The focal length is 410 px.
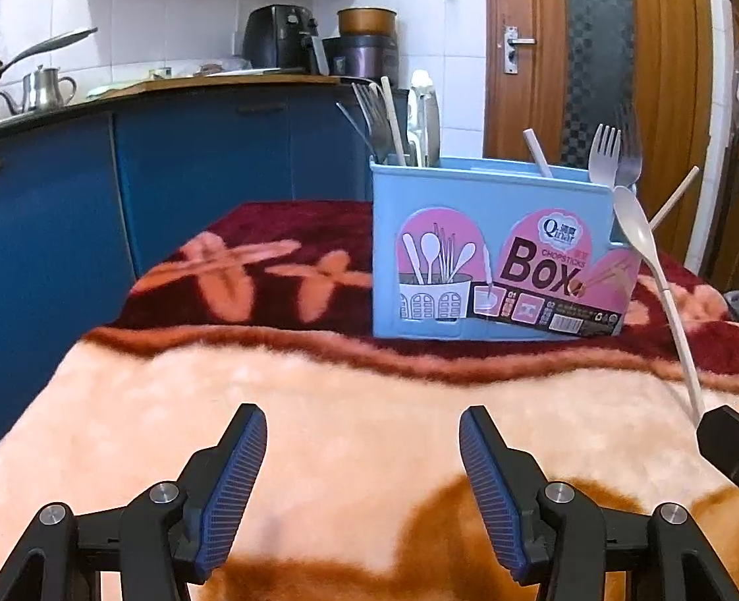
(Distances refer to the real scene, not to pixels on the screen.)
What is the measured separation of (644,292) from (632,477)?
23.1 cm

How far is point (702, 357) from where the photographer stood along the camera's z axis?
22.0 cm

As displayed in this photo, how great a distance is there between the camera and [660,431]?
0.168 metres

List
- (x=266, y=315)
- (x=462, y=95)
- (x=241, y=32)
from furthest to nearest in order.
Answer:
(x=462, y=95)
(x=241, y=32)
(x=266, y=315)

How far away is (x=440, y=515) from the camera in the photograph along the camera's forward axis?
5.55 inches

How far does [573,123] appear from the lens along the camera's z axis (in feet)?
3.933

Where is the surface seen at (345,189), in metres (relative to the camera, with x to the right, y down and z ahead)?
(-0.073, -0.339, 1.211)

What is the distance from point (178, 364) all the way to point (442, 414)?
0.152m

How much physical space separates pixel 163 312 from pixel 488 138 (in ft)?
4.525

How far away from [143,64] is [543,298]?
1.274 metres

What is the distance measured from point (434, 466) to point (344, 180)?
1.120m

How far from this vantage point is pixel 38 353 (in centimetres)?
50.0

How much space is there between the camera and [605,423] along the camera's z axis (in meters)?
0.178

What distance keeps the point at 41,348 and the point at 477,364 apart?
0.663m

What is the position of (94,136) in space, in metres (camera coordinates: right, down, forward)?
(-0.441, -0.265, 0.506)

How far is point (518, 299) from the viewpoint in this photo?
0.239m

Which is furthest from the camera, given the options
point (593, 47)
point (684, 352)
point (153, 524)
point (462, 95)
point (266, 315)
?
point (462, 95)

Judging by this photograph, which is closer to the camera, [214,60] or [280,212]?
[280,212]

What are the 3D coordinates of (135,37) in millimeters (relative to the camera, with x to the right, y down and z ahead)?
(-695, -790, 876)

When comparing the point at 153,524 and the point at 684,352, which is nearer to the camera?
the point at 153,524

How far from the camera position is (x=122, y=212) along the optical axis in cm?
59.9

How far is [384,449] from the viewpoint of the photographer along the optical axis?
171mm

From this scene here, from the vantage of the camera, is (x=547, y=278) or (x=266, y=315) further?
(x=266, y=315)
